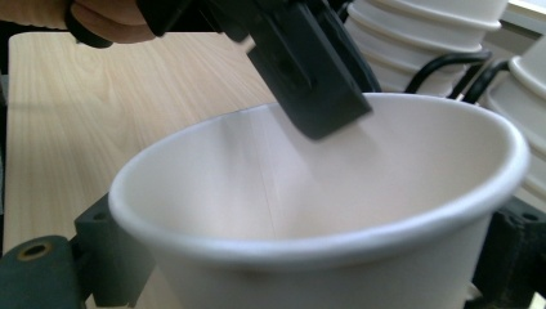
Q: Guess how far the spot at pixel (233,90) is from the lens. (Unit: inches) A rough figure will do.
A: 13
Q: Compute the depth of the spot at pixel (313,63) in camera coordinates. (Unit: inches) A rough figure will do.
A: 3
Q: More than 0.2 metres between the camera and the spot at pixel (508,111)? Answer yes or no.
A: No
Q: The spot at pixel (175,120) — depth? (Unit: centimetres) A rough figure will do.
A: 27
